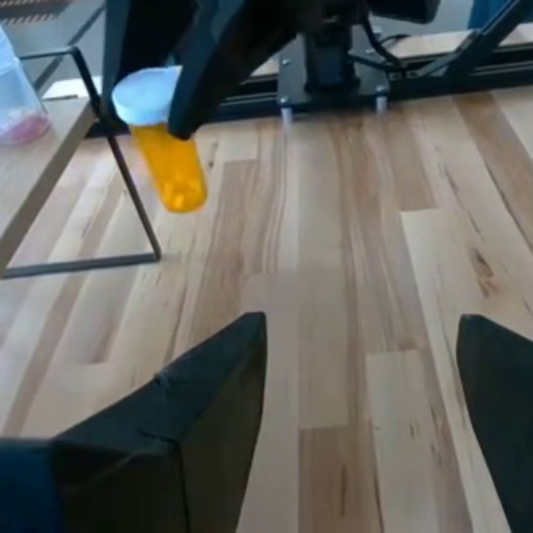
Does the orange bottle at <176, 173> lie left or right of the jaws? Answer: left
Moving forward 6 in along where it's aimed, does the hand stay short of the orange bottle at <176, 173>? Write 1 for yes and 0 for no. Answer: 0
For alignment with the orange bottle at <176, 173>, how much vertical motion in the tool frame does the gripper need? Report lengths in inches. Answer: up by 0.5
